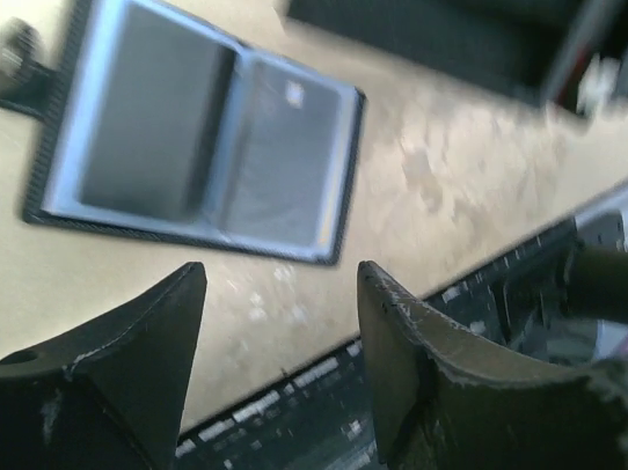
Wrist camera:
If the camera had to face the card holder at [196, 127] squarely, which way would it rotate, left or right?
Answer: Left.
Is the right half of the image free of the dark card at [150, 105]?
Answer: Yes.
Which side of the frame should the arm head for if it wants to avoid the dark card at [150, 105]: left or right?
Answer: Right.
